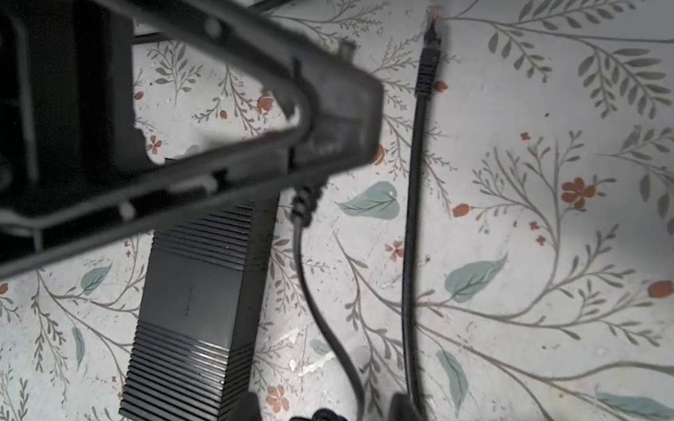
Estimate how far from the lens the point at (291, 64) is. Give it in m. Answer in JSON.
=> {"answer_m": 0.070}
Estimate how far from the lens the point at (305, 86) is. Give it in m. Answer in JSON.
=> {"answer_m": 0.071}
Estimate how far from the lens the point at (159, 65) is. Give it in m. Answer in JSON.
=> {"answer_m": 0.280}
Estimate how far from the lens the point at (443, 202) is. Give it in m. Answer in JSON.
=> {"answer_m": 0.211}
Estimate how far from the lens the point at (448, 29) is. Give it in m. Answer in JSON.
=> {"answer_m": 0.215}
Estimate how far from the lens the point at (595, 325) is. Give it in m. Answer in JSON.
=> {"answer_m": 0.186}
